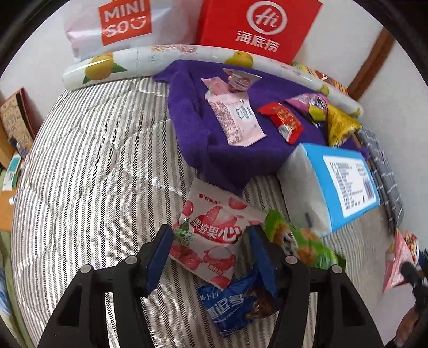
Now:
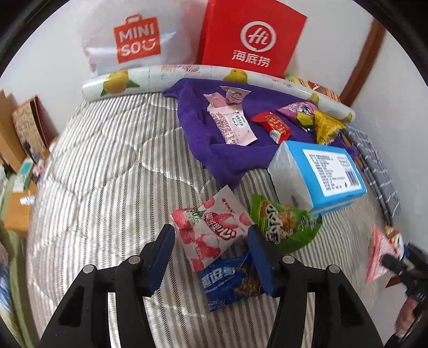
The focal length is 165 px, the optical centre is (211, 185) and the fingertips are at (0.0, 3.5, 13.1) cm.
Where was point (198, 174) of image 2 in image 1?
[192, 182]
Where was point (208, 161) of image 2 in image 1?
[205, 165]
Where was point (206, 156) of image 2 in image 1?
[203, 160]
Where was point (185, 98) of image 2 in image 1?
[178, 84]
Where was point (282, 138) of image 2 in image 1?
[293, 136]
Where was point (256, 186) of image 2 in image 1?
[263, 198]
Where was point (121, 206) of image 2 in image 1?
[98, 224]
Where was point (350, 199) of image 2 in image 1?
[364, 213]
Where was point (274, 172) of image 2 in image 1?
[284, 180]
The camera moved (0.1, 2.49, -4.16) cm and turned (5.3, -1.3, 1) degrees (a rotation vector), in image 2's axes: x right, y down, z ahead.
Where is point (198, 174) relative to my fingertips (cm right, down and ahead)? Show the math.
Same point in image 1: (192, 182)
Lens distortion: small
Corrected for the turn = (192, 182) rotated by (-5.3, 1.3, -1) degrees = (196, 198)
Parallax in y = 198 − 174 = 24 px
Pixels from centre = 198 − 185 = 13 px
Depth = (focal length × move down − pixels from centre × move ahead) ÷ parallax = (165 × 2.49 − 13 × (-4.16)) ÷ 24 = (410.85 − (-54.08)) ÷ 24 = 464.93 ÷ 24 = 19.4 cm
Right of the camera = (x − centre x) × depth ÷ focal length = (198 − 211) × 19.4 ÷ 165 = -1.5 cm
Down from the camera = (y − centre y) × depth ÷ focal length = (174 − 185) × 19.4 ÷ 165 = -1.3 cm
From the fingertips = (right, down, depth) − fingertips = (-1.5, -1.3, 19.4) − (0.0, 3.5, 13.1) = (-1.5, -4.8, 6.3) cm
Between the fingers? no
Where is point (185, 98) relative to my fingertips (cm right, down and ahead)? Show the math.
Same point in image 1: (178, 84)
Lens distortion: too large to triangulate
Depth by eye ≈ 22.6 cm
Right of the camera ≈ -3.9 cm
Down from the camera ≈ -13.5 cm
From the fingertips = (right, down, depth) − fingertips = (-3.9, -13.5, 22.6) − (0.0, 3.5, 13.1) = (-3.9, -17.0, 9.5) cm
Between the fingers? no
